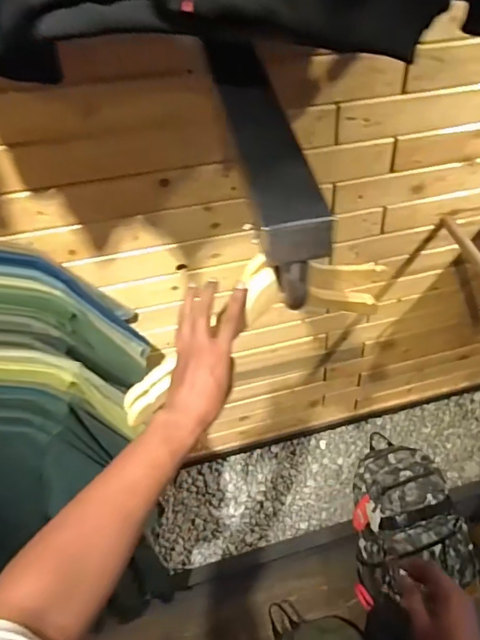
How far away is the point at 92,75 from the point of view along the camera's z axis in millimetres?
769

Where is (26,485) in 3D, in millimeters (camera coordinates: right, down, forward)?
(-295, 245, 724)

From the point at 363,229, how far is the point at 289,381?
504mm

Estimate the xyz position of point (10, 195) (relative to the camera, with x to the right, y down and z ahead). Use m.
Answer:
(-0.343, -0.178, 0.874)

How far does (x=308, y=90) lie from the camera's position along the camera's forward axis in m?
0.84

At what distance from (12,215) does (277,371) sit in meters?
0.70

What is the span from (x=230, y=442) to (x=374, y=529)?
538 millimetres

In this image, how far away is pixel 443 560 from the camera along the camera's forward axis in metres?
1.15

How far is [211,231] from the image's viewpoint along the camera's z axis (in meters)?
0.97

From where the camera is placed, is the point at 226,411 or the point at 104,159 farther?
the point at 226,411

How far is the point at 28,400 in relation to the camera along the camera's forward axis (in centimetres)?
69.3

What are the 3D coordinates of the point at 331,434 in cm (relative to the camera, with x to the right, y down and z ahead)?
(32.3, 40.5, 160.1)

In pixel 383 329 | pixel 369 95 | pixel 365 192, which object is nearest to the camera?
pixel 369 95

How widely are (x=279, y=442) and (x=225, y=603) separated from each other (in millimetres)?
523

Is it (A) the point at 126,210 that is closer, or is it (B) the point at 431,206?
(A) the point at 126,210

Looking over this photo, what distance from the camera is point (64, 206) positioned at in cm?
90.2

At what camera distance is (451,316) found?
1.29m

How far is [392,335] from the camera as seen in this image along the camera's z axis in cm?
131.6

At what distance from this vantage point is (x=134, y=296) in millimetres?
1067

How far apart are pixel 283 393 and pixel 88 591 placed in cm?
102.4

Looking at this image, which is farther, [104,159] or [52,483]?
[104,159]

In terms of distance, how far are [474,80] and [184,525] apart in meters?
1.36

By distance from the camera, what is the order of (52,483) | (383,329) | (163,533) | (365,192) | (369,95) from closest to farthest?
(52,483) → (369,95) → (365,192) → (383,329) → (163,533)
